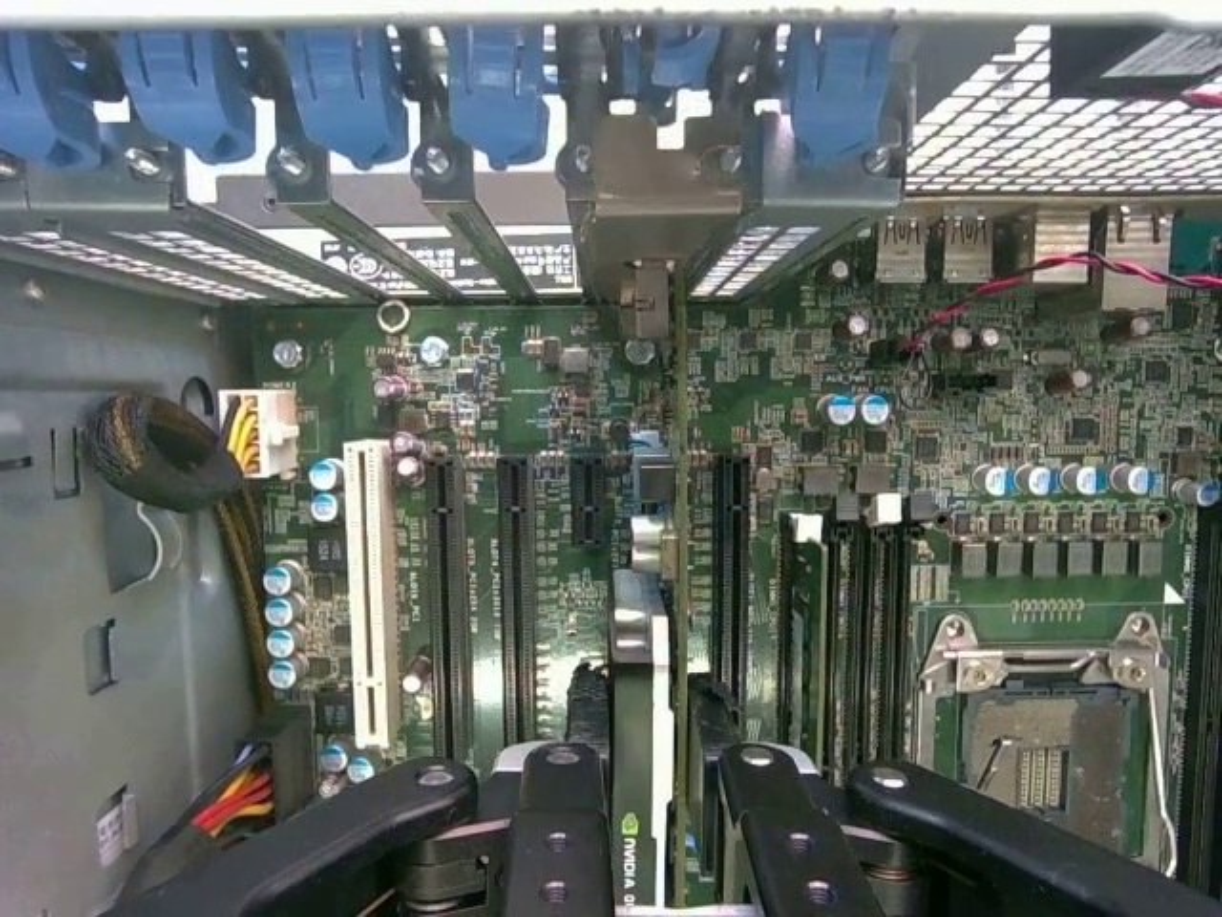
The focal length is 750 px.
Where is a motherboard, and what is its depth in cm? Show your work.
Location: (923, 554)
Opposite edges: (264, 489), (1196, 571)
Size in the image = sqrt((1196 - 264)^2 + (571 - 489)^2) = 936 px
Real size: about 27.6 cm
Depth = focal length * real size / size in the image = 750 * 27.6 / 936 = 22.1 cm
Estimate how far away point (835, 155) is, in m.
0.099
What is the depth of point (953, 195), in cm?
17.7
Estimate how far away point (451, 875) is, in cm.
9.3
